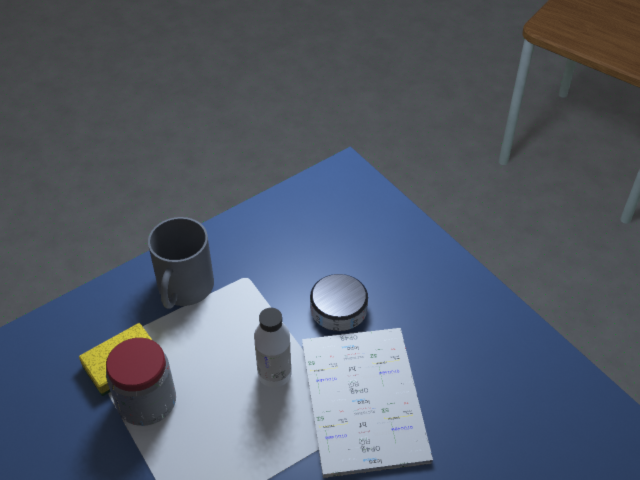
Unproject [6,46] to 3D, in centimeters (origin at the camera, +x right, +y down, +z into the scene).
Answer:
(-104.3, -64.4, 290.8)

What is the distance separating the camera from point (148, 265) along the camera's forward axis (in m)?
1.354

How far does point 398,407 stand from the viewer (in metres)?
1.178

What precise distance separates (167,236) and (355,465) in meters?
0.437

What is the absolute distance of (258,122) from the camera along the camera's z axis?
2659 millimetres

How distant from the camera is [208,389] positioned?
1207 mm

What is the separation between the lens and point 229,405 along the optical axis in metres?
1.191

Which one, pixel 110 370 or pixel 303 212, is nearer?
pixel 110 370

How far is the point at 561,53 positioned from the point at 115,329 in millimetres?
1396

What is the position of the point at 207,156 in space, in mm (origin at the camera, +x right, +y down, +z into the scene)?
(-330, -245, 2561)

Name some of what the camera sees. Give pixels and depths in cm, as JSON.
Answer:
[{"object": "book", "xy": [365, 403], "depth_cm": 118.2}, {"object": "can", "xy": [338, 302], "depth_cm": 126.3}]

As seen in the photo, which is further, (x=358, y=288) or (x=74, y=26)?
(x=74, y=26)

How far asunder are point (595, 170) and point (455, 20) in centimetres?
80.5

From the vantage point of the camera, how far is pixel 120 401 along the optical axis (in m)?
1.127

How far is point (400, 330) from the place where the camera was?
126.1 centimetres

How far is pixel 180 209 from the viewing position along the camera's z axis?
7.943ft

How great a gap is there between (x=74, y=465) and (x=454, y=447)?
496mm

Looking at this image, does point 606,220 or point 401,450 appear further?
point 606,220
